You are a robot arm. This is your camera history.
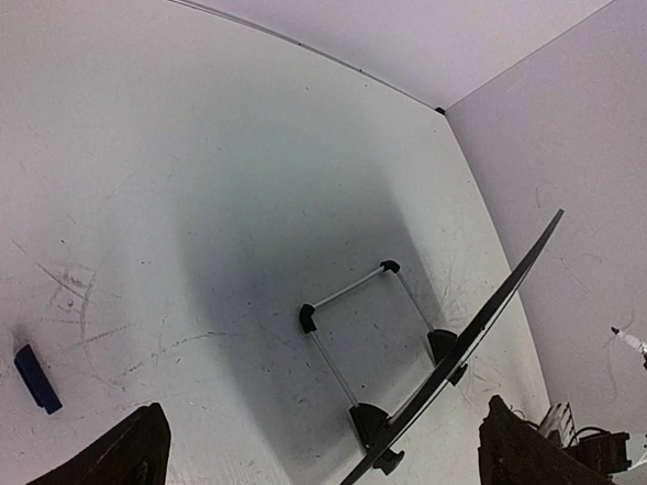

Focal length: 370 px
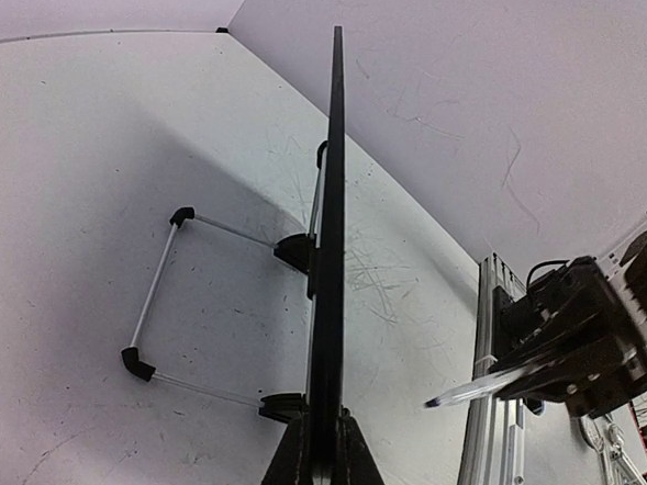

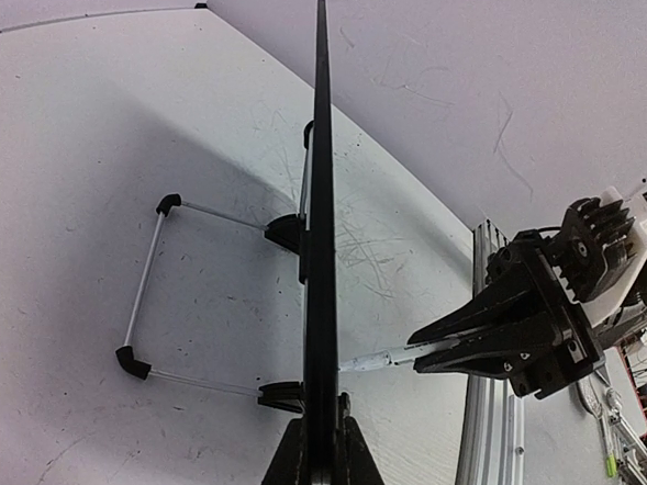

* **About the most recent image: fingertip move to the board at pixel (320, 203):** left: 0.00 m; up: 0.06 m; forward: 0.02 m
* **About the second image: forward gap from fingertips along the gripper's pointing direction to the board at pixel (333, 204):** 0.03 m
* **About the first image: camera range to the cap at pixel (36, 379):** 0.17 m
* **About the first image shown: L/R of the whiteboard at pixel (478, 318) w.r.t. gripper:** right
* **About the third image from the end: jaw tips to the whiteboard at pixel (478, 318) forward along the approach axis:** 0.05 m
